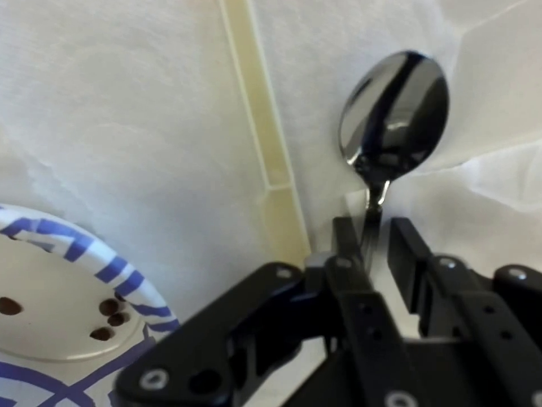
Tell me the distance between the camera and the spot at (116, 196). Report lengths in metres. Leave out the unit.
0.17
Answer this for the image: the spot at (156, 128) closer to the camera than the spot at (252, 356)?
No.
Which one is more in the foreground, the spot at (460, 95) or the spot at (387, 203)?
spot at (460, 95)
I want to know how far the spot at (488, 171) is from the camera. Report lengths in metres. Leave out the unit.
0.16
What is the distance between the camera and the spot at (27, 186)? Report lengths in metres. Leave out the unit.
0.17
